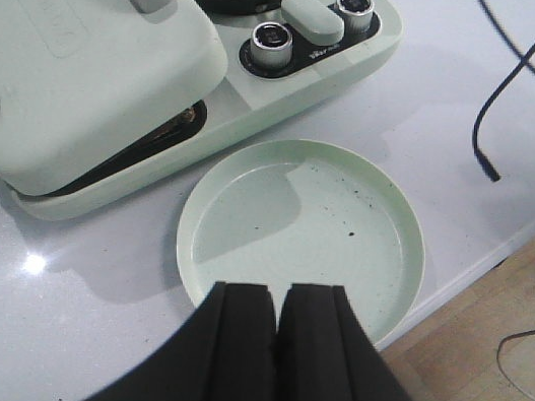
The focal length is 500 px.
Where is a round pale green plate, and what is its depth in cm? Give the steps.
Pixel: (286, 213)
Edges: (183, 208), (424, 258)
Size in the image = √((424 - 183)² + (258 - 208)²) = 246 px
Real size ≈ 18.5 cm
Depth = focal length × real size / size in the image = 500 × 18.5 / 246 = 37.6 cm
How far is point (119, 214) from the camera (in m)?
0.395
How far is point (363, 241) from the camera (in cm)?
39.1
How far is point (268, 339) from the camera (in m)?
0.091
